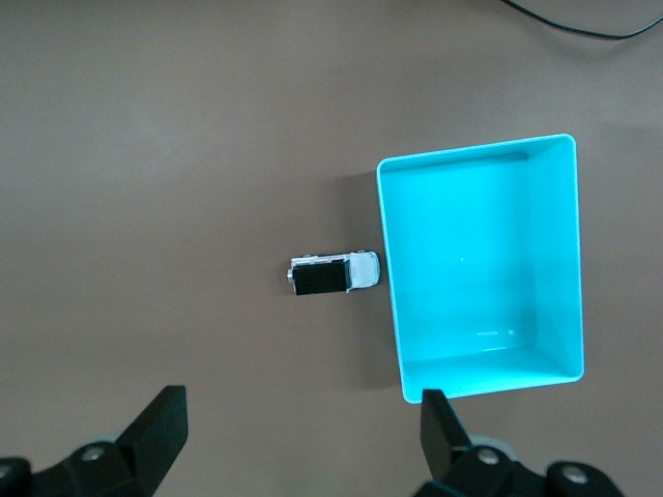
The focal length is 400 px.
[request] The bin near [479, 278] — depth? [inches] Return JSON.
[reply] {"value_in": 24.0}
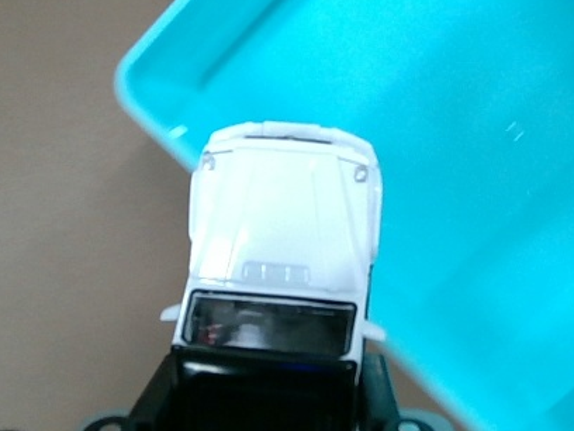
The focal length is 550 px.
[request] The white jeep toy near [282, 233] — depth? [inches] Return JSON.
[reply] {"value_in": 5.3}
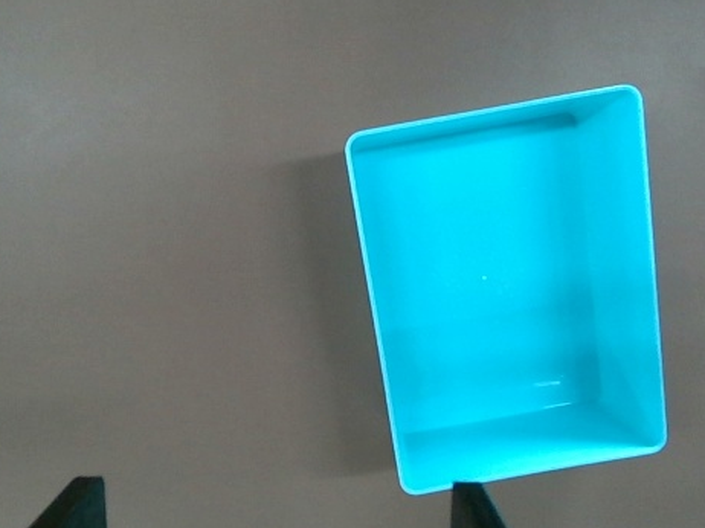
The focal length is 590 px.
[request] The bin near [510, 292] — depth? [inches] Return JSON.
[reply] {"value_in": 24.0}
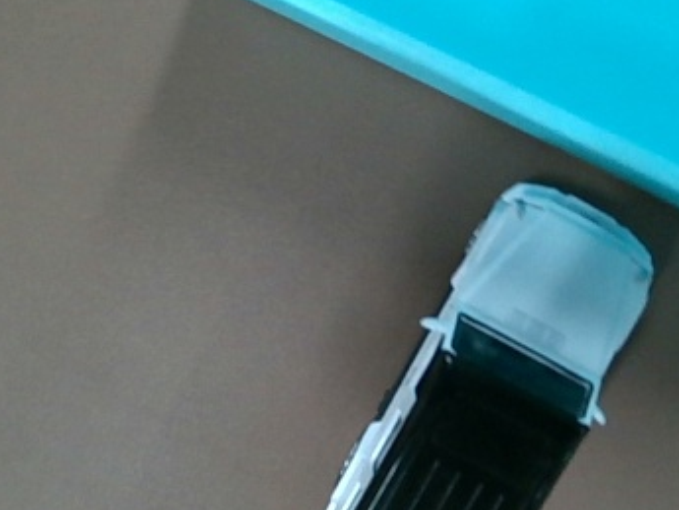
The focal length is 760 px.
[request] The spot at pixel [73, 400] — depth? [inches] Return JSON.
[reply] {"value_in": 10.2}
